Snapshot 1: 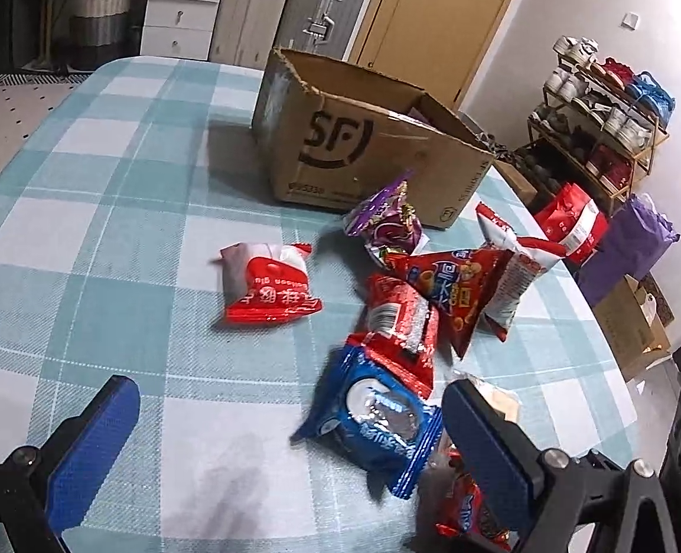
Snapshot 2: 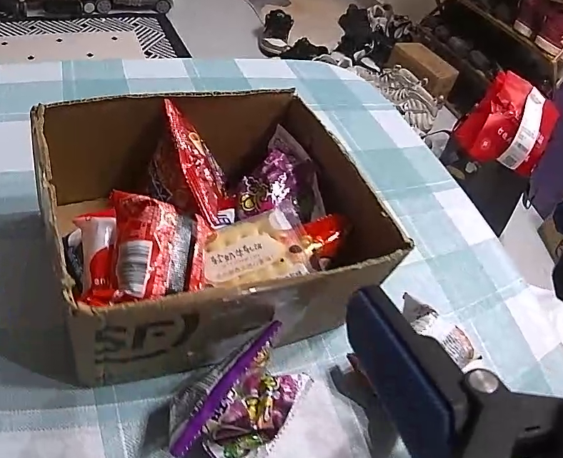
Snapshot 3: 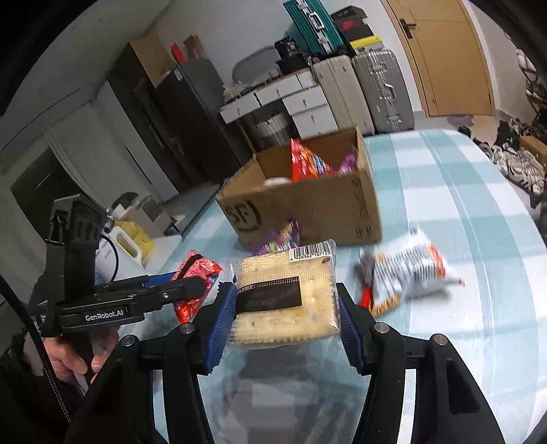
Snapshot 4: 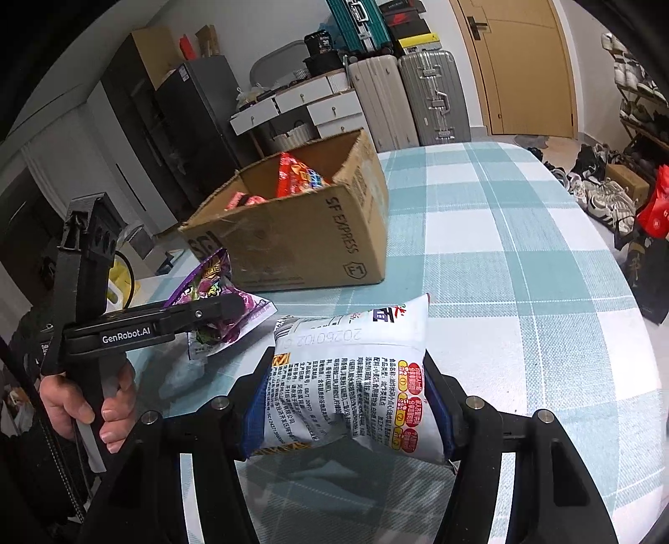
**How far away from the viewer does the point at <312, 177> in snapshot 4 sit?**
Looks like 310 mm.

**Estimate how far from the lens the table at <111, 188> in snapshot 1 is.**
Maybe 289 mm.

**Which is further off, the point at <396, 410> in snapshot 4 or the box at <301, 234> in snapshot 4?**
The more distant is the box at <301, 234> in snapshot 4.

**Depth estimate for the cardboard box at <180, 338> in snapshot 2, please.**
That's 250 mm.

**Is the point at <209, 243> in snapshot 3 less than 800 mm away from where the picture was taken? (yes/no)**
Yes

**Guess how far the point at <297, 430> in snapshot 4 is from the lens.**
Around 85 mm.

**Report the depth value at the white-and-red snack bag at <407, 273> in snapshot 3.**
154 mm or so.

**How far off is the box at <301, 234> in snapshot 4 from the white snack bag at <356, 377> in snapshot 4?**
About 153 mm apart.

